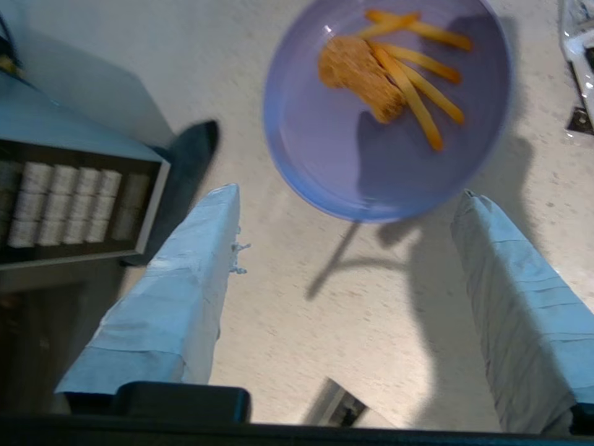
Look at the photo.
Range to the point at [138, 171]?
~36.8 cm

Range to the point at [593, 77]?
~25.6 cm

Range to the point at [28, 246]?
~30.5 cm

